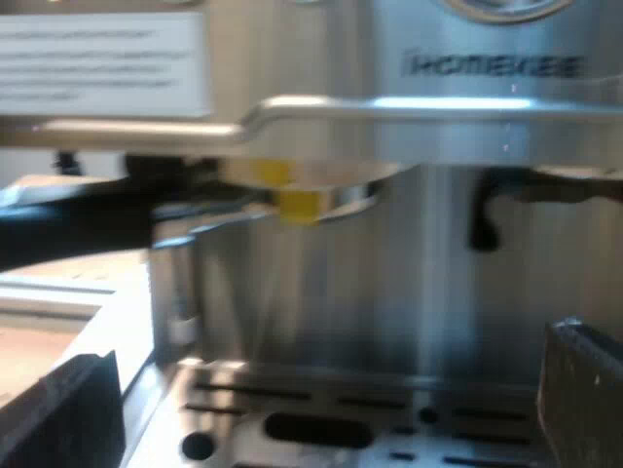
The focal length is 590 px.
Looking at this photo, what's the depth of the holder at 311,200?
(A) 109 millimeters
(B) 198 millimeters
(B)
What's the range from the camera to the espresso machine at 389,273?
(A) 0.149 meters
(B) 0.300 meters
(B)
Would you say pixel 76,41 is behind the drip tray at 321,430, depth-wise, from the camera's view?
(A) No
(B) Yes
(A)
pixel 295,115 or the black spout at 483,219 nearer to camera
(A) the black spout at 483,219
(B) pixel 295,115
(B)
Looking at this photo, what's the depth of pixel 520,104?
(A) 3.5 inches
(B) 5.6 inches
(B)
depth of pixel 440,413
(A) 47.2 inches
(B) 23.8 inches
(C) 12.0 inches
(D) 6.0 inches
(C)
